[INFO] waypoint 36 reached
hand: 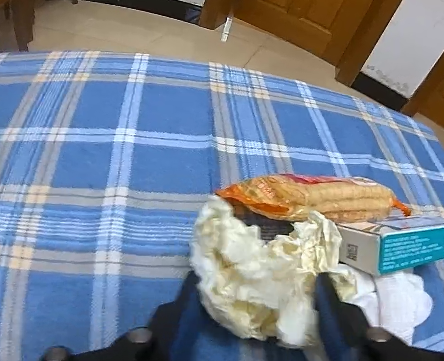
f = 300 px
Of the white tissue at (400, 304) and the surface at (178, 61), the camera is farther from the surface at (178, 61).
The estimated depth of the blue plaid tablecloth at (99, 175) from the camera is 16 cm.
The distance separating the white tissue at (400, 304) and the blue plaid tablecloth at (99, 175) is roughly 17 cm.
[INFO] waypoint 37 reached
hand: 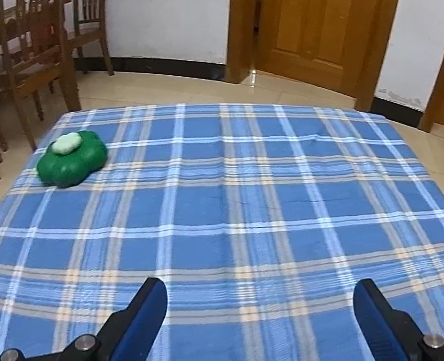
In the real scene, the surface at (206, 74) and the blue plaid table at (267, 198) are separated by 188 cm, point to point.
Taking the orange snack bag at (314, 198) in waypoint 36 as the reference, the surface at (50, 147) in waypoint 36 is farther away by 3 cm.
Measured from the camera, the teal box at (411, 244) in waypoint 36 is 12 cm away.
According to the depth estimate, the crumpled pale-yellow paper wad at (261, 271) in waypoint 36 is 10 cm from the camera.
